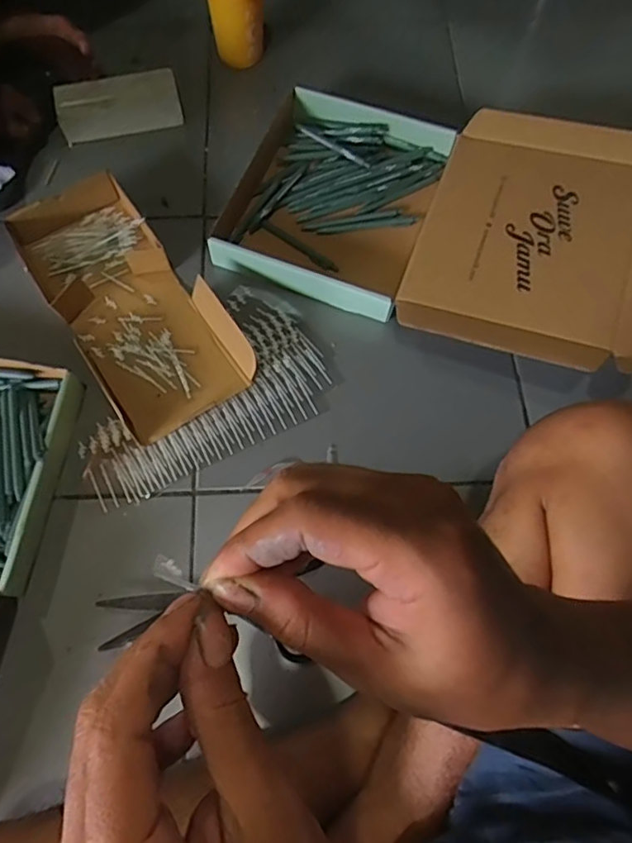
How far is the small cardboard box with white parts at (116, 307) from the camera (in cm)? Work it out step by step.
Endpoints: (66, 189), (203, 412)
Physical size ≈ 33.7 cm
Size in the image = √((203 - 66)² + (412 - 189)²) = 262 px
Focal length ≈ 570 px
Distance from the camera = focal length × physical size / size in the image = 570 × 33.7 / 262 = 73.3 cm
